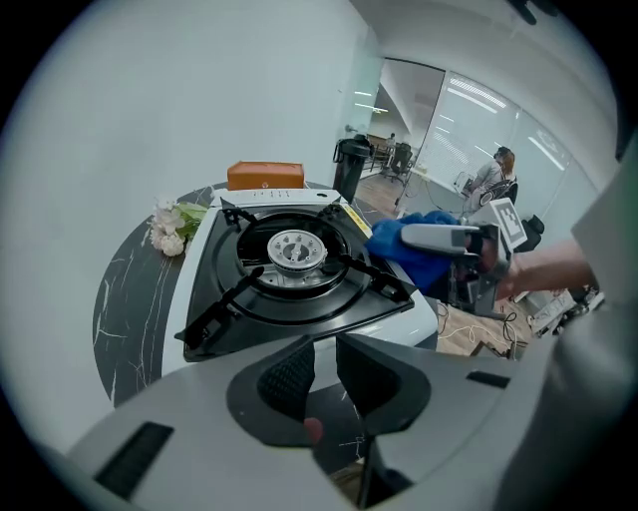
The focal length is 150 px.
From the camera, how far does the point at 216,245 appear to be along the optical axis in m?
0.159

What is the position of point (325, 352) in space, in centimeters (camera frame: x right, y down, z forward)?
(0.4, 8.1, 11.6)

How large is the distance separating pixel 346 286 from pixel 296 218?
0.135 m

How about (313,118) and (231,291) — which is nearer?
(231,291)

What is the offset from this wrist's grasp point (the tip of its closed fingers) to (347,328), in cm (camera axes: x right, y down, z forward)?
(1.6, 1.0, 1.6)

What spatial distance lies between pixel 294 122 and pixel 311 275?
1.375 m

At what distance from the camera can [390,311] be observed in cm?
13.2

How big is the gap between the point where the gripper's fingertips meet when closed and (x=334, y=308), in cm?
2.3

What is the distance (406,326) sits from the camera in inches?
4.85

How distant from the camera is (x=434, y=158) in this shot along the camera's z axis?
1482 mm

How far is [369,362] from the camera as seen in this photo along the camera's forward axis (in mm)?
68

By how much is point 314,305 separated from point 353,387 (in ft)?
0.234

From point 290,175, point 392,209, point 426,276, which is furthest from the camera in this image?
point 392,209

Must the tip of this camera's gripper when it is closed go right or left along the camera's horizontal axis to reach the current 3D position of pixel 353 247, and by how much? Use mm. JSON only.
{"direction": "right", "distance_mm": 35}

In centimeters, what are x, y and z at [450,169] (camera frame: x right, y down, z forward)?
(166.9, -114.3, 141.1)

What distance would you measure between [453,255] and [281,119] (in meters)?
1.316

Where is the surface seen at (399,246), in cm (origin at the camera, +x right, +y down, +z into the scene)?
(9.1, -1.4, 16.2)

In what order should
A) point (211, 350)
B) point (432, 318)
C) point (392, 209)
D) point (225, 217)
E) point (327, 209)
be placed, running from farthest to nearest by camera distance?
point (392, 209)
point (327, 209)
point (225, 217)
point (432, 318)
point (211, 350)

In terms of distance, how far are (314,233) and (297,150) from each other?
4.360 ft

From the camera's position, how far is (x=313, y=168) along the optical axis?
4.803ft

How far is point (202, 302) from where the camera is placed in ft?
0.364

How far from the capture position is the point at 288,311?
118 millimetres

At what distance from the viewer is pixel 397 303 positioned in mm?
139

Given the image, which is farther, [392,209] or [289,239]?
[392,209]

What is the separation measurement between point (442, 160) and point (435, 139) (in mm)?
297

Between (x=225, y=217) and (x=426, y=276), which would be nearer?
(x=426, y=276)

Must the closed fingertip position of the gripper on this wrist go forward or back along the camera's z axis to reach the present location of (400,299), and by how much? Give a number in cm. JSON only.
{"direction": "forward", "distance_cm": 3.2}
